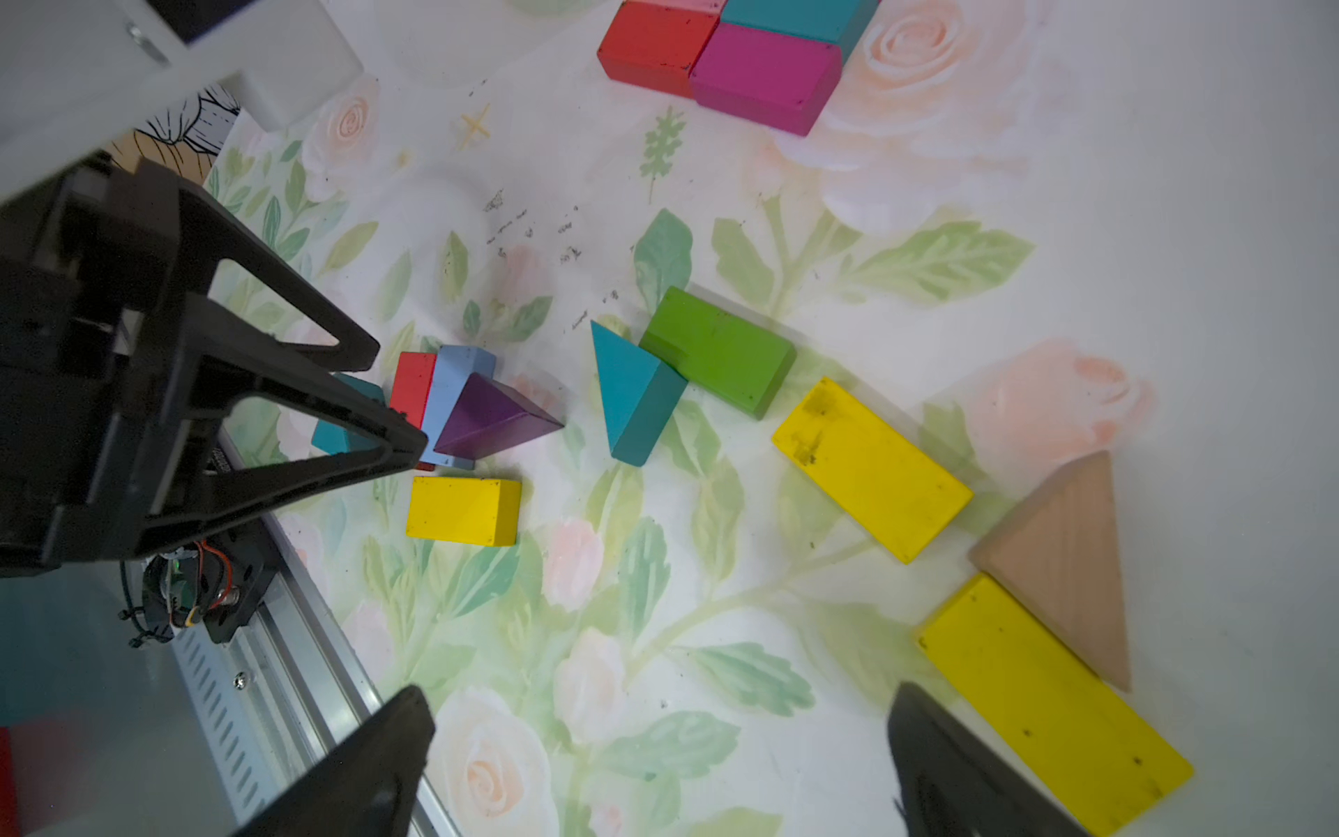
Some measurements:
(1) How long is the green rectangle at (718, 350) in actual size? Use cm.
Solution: 6.0 cm
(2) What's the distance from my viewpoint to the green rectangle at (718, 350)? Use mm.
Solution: 187 mm
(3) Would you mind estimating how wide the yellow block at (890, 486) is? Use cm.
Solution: 2.9 cm
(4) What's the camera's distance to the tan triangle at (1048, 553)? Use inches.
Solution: 4.9 in
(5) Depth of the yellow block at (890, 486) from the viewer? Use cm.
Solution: 15.5 cm
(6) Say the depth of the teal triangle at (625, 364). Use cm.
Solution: 18.6 cm
